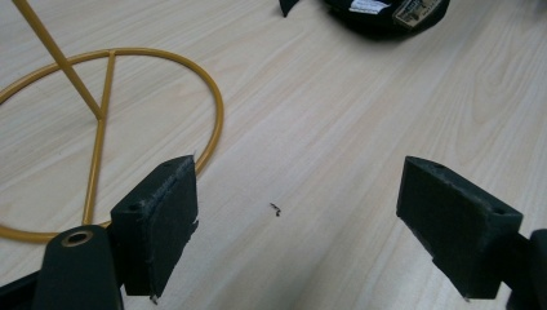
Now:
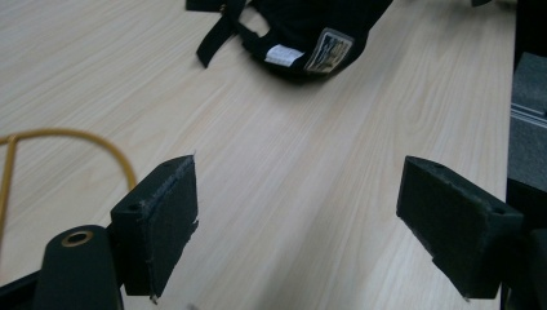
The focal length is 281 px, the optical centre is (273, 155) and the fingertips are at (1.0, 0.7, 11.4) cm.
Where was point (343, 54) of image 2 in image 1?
[433, 7]
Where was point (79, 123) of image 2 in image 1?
[169, 47]
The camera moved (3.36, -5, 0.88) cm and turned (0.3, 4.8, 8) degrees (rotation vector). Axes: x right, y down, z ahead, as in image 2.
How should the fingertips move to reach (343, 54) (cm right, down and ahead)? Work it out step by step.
Match in image 1: (433, 7)
Lens distortion: small
Corrected for the turn = (433, 7) rotated by (-0.3, -4.8, -8) degrees = (382, -4)
Shift in y = -4 − 54 = -58 px
Pixels from centre = -4 − 155 = -159 px
Depth = (focal length × move down − pixels from centre × move ahead) / shift = (281 × (-5) − (-159) × 0.88) / (-58) = (-1405 − (-139.92)) / (-58) = -1265.08 / (-58) = 21.8 cm
Right of the camera = (x − centre x) × depth / focal length = (343 − 273) × 21.8 / 281 = 5.4 cm
Down from the camera = (y − centre y) × depth / focal length = (54 − 155) × 21.8 / 281 = -7.8 cm
Offset = (right, down, depth) − fingertips = (5.4, -7.8, 21.8) − (1.0, 0.7, 11.4) = (4.4, -8.5, 10.4) cm
Would the fingertips close on that exact spot? no
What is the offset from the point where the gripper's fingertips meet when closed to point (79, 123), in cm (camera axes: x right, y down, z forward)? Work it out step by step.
Match in image 1: (169, 47)
Lens distortion: small
Corrected for the turn = (169, 47) rotated by (-0.3, -4.8, -8) degrees = (127, 62)
Shift in y = 62 − 123 = -61 px
Pixels from centre = 62 − 155 = -93 px
Depth = (focal length × move down − pixels from centre × move ahead) / shift = (281 × (-5) − (-93) × 0.88) / (-61) = (-1405 − (-81.84)) / (-61) = -1323.16 / (-61) = 21.7 cm
Right of the camera ≈ -15.2 cm
Down from the camera ≈ -2.5 cm
Offset = (right, down, depth) − fingertips = (-15.2, -2.5, 21.7) − (1.0, 0.7, 11.4) = (-16.2, -3.2, 10.3) cm
Would the fingertips close on that exact spot? no
